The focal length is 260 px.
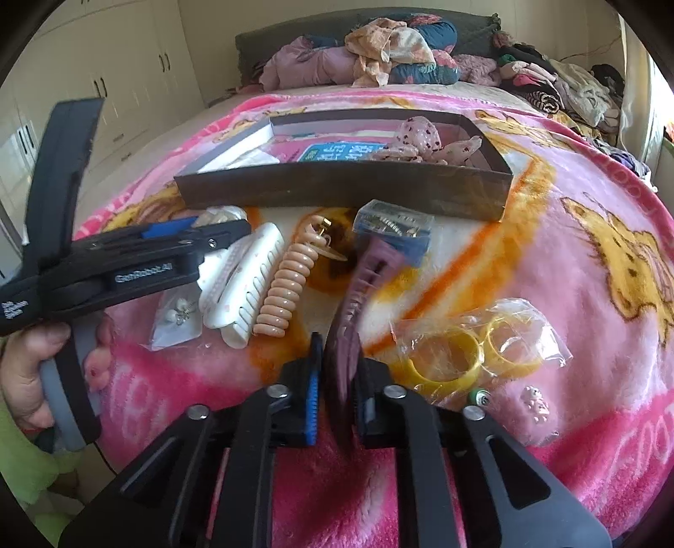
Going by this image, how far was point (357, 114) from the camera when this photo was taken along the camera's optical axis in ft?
1.077

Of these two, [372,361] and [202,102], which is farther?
[202,102]

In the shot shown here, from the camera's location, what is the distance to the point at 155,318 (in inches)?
5.54

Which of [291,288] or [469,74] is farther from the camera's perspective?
[469,74]

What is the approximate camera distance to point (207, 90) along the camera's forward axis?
205.3 cm

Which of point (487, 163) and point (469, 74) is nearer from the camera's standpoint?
point (487, 163)

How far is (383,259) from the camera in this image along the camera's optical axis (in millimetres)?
128

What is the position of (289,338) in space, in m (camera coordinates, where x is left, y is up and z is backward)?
(0.024, -0.032, -0.132)

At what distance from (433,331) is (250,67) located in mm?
2507

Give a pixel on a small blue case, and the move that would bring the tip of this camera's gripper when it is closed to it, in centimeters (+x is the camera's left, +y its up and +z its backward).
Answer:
(396,232), offset (-3.2, 6.0, -0.5)

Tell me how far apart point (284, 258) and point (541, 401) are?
0.471 feet

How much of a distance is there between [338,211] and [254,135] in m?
0.244

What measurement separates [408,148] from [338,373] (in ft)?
0.624

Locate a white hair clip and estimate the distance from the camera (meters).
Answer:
(244,278), 0.131 meters

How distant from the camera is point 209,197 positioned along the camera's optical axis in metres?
0.218

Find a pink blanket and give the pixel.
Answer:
(590, 219)

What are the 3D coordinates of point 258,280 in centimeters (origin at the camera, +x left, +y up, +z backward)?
(4.2, -0.2, -13.8)

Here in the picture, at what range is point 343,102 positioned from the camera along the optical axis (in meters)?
0.507

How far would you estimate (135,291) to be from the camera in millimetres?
89

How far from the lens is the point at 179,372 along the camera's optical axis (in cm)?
12.4

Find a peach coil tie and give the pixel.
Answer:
(287, 287)
